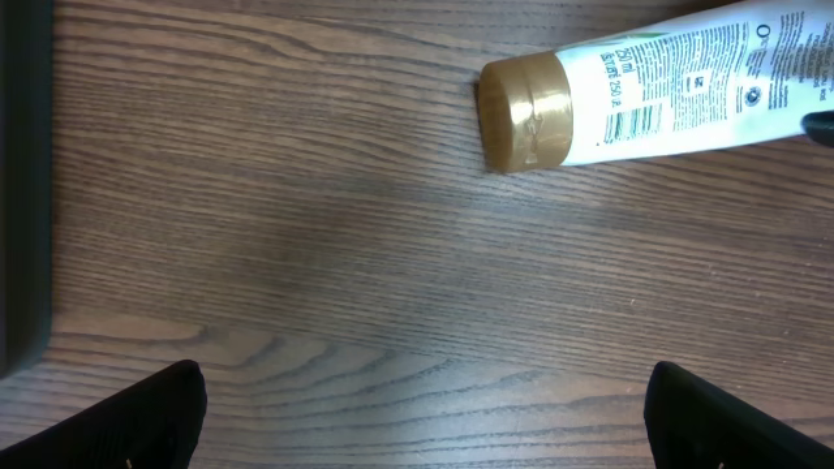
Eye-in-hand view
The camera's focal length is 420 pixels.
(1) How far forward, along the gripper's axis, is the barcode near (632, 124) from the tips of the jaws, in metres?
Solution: around 0.103 metres
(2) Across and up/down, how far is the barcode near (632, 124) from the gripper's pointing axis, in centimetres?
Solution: 8.7 centimetres right / 3.8 centimetres up
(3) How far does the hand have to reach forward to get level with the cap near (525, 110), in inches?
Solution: around 3.8 inches
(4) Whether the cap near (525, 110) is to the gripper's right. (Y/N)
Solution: Y
